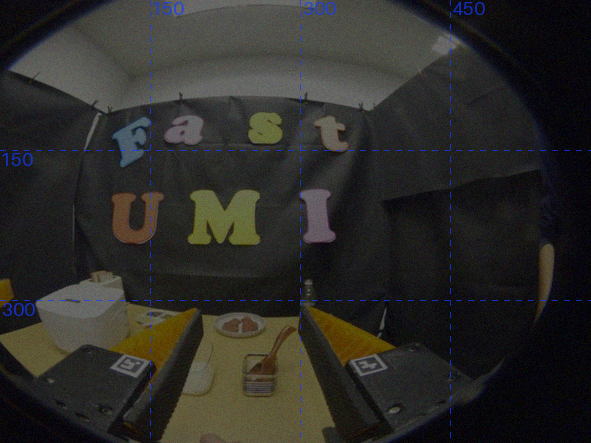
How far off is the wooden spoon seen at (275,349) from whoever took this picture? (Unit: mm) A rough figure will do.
400 mm
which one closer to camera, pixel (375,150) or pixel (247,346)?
pixel (247,346)
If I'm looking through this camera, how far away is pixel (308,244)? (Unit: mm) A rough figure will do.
1040 mm
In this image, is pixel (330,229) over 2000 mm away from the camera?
no
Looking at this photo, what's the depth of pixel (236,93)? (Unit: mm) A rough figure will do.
1132 mm
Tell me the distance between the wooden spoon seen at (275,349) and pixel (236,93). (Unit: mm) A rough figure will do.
1530 mm
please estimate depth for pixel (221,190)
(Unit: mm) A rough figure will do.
996 mm
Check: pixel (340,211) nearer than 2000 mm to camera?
yes
